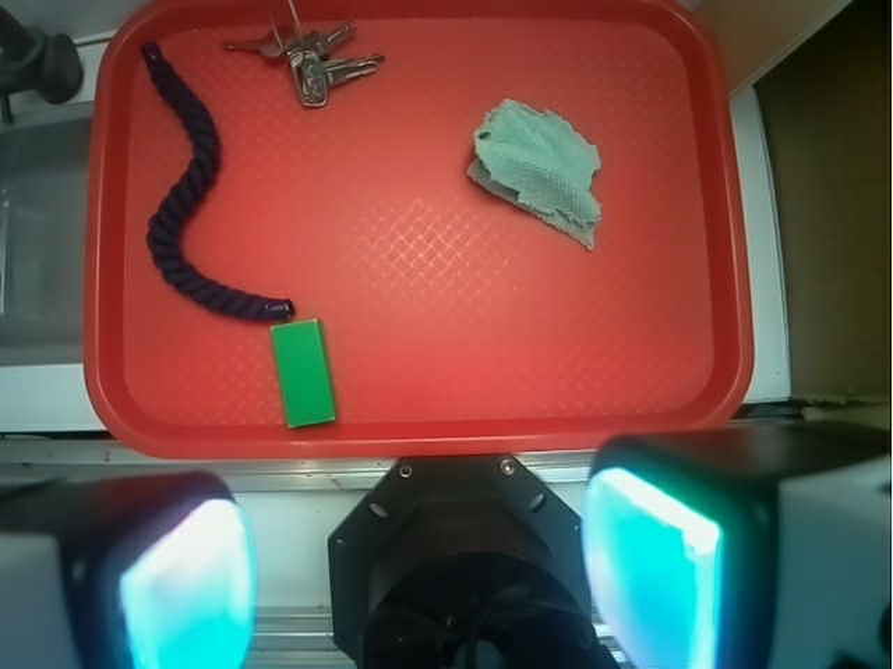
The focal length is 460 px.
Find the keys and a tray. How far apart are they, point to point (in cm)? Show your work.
Keys: pixel (310, 64), depth ≈ 28.3 cm
Tray: pixel (669, 404), depth ≈ 28.7 cm
Gap in the image plane ≈ 31.3 cm
Depth gap = 28.7 − 28.3 = 0.4 cm
Straight-line distance = √(gap in the image plane² + depth gap²) = √(31.3² + 0.4²) = 31.3 cm
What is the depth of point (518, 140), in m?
0.266
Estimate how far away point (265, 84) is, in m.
0.290
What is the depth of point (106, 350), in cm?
27.2
